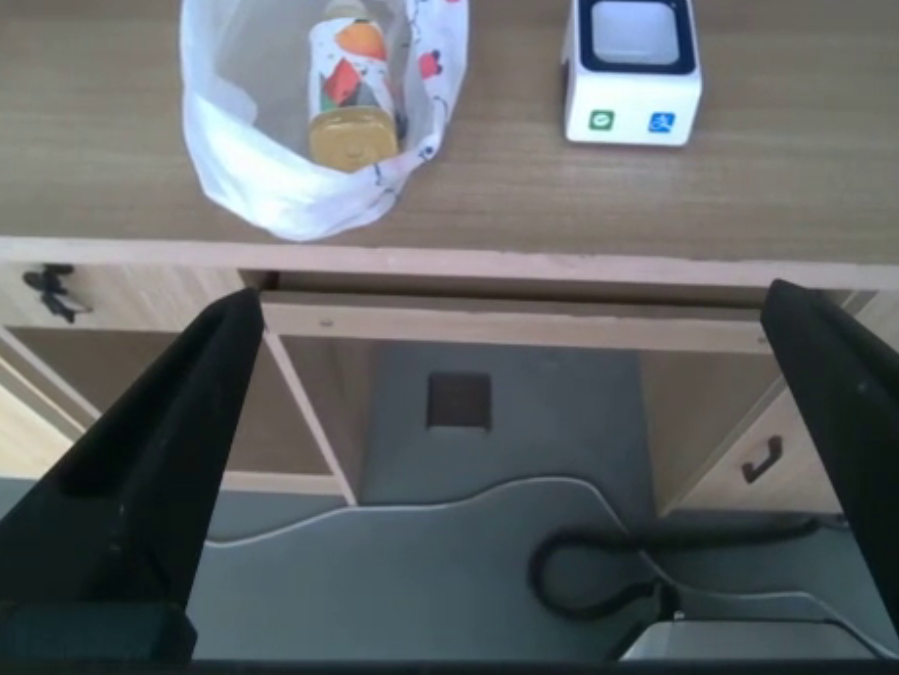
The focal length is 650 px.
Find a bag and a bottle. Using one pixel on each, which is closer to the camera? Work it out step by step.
Bag: pixel (251, 10), depth: about 51.4 cm
Bottle: pixel (352, 94), depth: about 45.0 cm
Compare the depths: 45.0 < 51.4
Closer to the camera: bottle
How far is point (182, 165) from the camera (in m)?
0.505
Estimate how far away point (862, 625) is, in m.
0.989
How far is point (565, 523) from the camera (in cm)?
106.9
